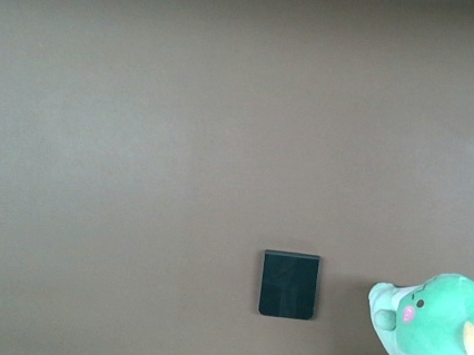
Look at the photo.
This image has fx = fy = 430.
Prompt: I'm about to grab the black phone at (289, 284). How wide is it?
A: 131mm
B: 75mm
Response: B

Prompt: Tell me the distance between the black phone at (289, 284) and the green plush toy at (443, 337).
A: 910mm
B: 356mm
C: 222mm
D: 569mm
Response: C

